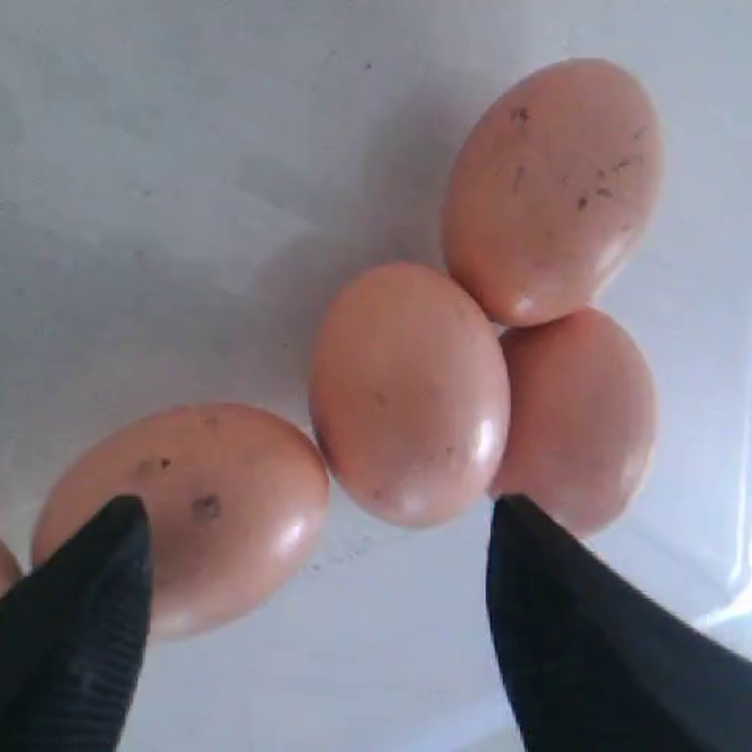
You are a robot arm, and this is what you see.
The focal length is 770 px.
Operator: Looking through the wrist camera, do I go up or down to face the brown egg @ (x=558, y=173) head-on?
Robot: up
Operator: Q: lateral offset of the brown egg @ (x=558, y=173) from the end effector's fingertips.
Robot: right by 45 mm
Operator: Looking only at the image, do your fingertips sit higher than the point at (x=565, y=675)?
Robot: yes
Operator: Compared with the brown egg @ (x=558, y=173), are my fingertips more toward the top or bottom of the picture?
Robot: bottom
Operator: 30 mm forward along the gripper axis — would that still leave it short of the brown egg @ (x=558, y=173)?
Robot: yes
